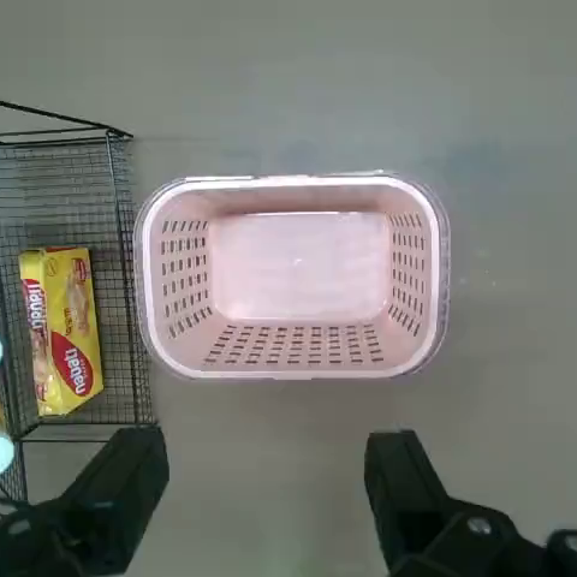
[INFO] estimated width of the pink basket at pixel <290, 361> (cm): 19.8
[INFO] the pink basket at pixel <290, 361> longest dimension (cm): 29.9
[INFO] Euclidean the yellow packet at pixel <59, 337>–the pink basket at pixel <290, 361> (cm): 29.2
